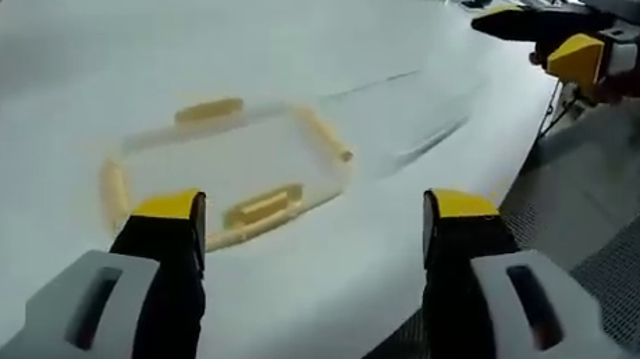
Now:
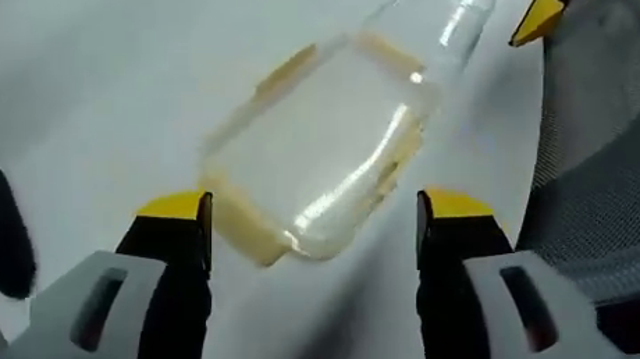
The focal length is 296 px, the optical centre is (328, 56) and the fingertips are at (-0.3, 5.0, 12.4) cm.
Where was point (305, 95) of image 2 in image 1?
[221, 140]
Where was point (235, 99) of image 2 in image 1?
[168, 123]
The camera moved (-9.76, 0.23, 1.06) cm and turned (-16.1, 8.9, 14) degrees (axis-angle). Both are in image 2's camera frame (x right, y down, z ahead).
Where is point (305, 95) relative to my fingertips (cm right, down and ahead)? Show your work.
In image 1: (221, 140)
Lens distortion: small
With the camera's turn undone = (221, 140) rotated by (16.1, -8.9, -14) degrees = (187, 87)
Parallax in x = 187 - 305 = -118 px
Pixels from centre = 187 - 328 = -141 px
Depth = (focal length × move right - pixels from centre × move ahead) / parallax = (296 × (-9.76) - (-141) × 1.06) / (-118) = (-2888.96 - (-149.46)) / (-118) = -2739.5 / (-118) = 23.2 cm
Right of the camera = (x - centre x) × depth / focal length = (305 - 328) × 23.2 / 296 = -1.8 cm
Down from the camera = (y - centre y) × depth / focal length = (95 - 56) × 23.2 / 296 = 3.1 cm
Offset = (right, down, depth) - fingertips = (-1.8, 3.1, 23.2) - (-0.3, 5.0, 12.4) = (-1.5, -1.9, 10.8) cm
Would the fingertips close on that exact spot? no
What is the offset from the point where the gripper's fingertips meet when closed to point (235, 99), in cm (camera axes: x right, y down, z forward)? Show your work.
In image 1: (168, 123)
Lens distortion: too large to triangulate
Estimated depth ≈ 20.9 cm
Right of the camera ≈ -6.8 cm
Down from the camera ≈ 3.2 cm
Offset = (right, down, depth) - fingertips = (-6.8, 3.2, 20.9) - (-0.3, 5.0, 12.4) = (-6.5, -1.8, 8.5) cm
Would the fingertips close on that exact spot? no
